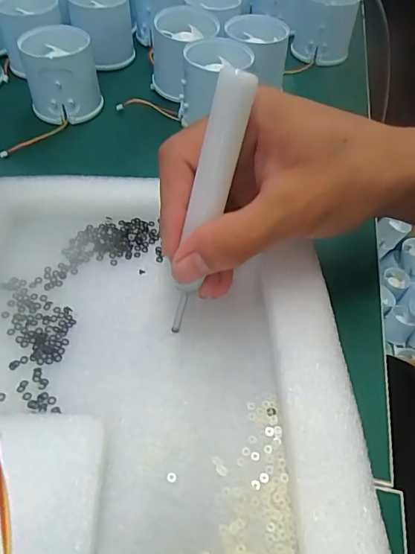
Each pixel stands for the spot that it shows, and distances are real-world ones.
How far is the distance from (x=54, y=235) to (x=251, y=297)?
11.6 cm

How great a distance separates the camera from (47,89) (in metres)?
0.325

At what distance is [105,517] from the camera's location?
16.5 centimetres

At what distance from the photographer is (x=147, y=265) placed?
24.0 centimetres

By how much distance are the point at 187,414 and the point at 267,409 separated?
0.035 meters

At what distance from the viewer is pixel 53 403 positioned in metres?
0.190

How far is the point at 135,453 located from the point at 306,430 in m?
0.069

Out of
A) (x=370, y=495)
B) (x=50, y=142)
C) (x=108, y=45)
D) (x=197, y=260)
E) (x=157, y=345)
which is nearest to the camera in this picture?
(x=370, y=495)

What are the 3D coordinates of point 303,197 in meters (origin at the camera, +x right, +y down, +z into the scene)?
(0.039, -0.032, 0.178)

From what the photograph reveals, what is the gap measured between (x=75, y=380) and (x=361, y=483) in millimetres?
125

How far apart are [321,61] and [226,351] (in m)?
0.328

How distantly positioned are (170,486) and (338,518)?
63 millimetres

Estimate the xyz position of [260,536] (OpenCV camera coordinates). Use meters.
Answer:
(0.020, 0.096, 0.162)

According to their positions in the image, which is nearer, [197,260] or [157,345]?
[197,260]

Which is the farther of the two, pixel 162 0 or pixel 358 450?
pixel 162 0

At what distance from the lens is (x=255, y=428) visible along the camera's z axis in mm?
187

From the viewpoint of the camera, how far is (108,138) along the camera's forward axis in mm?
354

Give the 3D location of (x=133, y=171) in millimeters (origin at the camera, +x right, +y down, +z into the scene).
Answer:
(-61, -87, 363)

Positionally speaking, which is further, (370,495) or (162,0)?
(162,0)

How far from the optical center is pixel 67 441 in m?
0.164

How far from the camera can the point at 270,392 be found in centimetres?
19.7

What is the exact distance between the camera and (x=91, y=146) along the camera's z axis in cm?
35.4

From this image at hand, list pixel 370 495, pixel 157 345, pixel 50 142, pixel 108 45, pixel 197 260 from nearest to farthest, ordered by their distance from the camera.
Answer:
pixel 370 495, pixel 197 260, pixel 157 345, pixel 50 142, pixel 108 45
